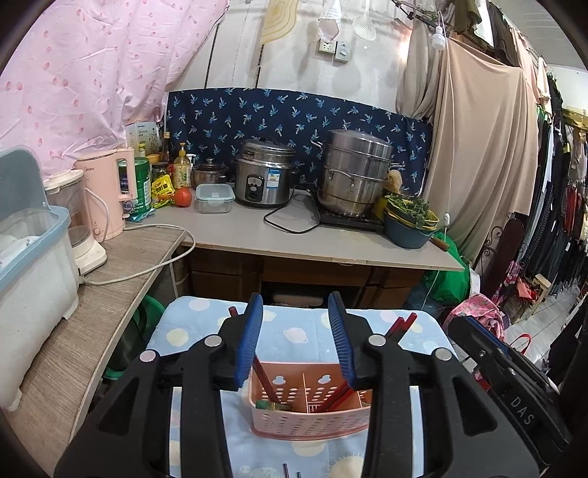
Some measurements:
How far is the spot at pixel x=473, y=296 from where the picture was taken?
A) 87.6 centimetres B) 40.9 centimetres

A

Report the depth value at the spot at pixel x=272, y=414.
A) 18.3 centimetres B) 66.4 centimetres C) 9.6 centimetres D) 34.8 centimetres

A

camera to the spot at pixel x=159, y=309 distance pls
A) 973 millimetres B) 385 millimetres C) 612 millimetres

C

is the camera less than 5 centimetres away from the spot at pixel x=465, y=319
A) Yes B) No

B

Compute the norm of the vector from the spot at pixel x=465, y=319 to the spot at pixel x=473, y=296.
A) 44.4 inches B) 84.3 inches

A

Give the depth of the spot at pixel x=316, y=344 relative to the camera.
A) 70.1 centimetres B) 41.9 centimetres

B

